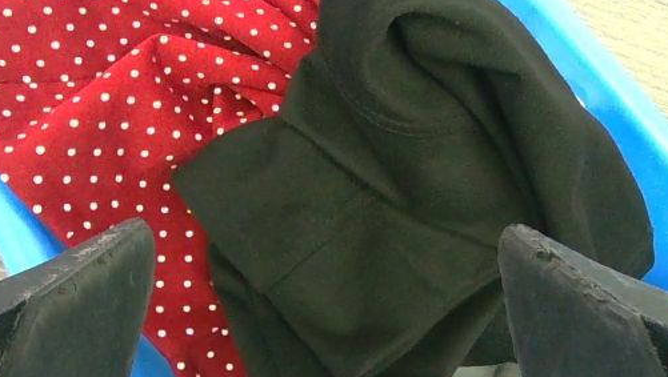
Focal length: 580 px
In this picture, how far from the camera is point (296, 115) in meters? 0.260
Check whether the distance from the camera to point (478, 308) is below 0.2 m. no
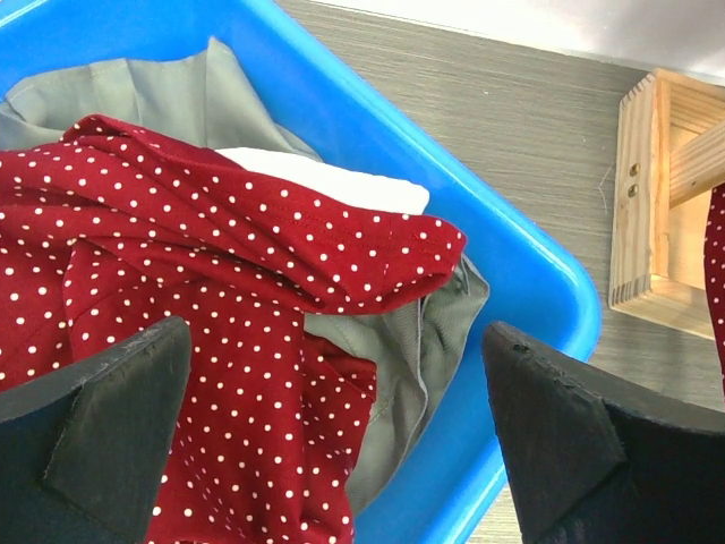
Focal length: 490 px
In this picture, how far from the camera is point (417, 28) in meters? 0.486
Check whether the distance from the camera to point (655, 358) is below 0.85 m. yes
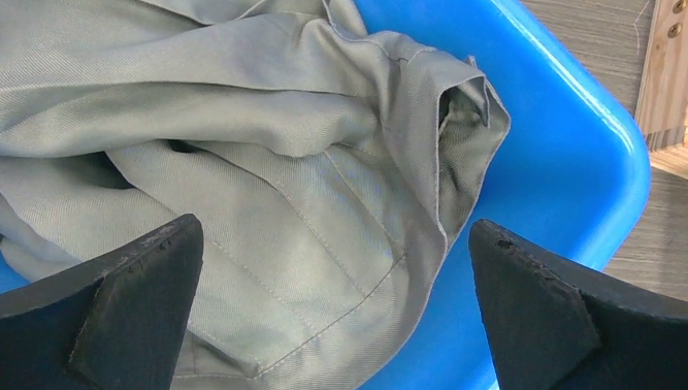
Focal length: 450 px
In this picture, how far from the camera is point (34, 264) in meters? 0.219
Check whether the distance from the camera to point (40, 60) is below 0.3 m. yes
